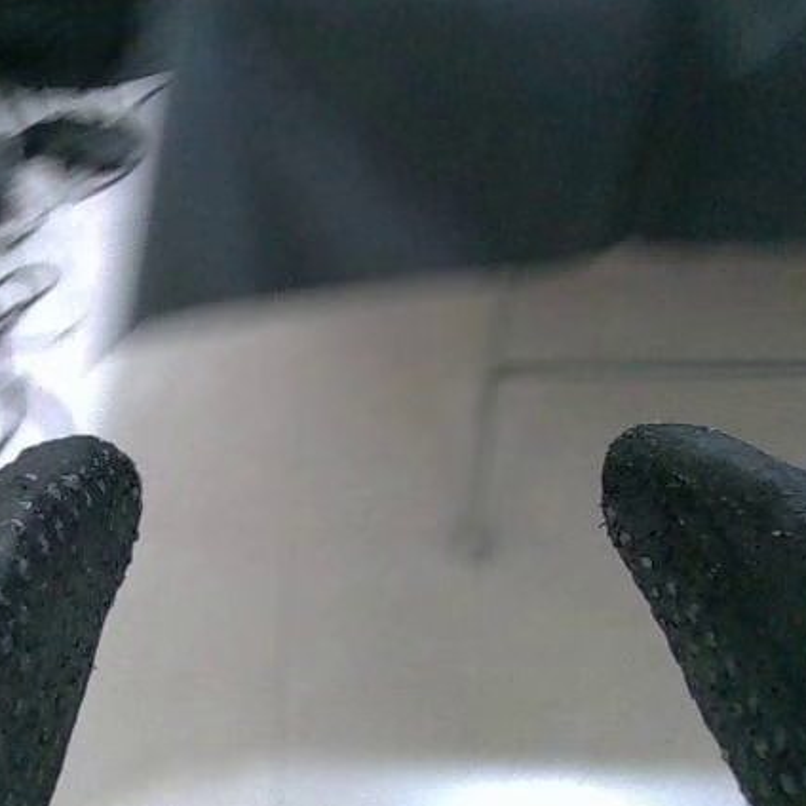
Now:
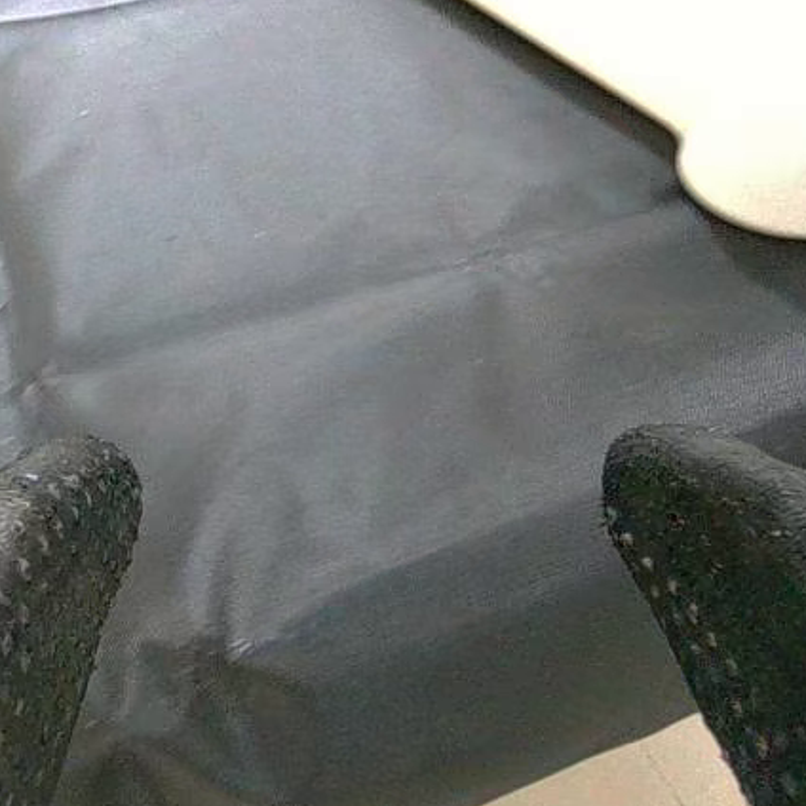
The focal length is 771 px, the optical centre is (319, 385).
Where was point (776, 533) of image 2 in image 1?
on the gripper
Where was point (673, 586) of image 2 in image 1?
on the gripper
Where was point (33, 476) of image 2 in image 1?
on the gripper
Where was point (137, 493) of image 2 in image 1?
on the gripper
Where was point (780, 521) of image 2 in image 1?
on the gripper
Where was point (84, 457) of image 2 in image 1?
on the gripper
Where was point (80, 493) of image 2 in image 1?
on the gripper
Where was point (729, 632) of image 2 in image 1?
on the gripper
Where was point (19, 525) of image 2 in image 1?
on the gripper
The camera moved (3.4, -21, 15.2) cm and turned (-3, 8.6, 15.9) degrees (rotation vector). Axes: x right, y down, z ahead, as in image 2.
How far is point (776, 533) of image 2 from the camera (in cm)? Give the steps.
Match in image 1: it moves with the camera, so can't triangulate
Estimated depth: about 7.0 cm
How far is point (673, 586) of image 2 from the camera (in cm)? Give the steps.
Match in image 1: it moves with the camera, so can't triangulate
Estimated depth: about 8.6 cm
